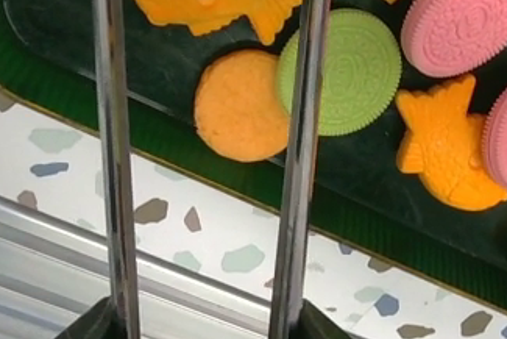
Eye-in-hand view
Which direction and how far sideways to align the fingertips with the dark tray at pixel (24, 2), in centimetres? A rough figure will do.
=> Left: 6 centimetres.
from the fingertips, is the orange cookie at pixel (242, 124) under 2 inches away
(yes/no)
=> No.
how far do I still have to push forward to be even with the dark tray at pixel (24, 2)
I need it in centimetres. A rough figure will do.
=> 12 centimetres.
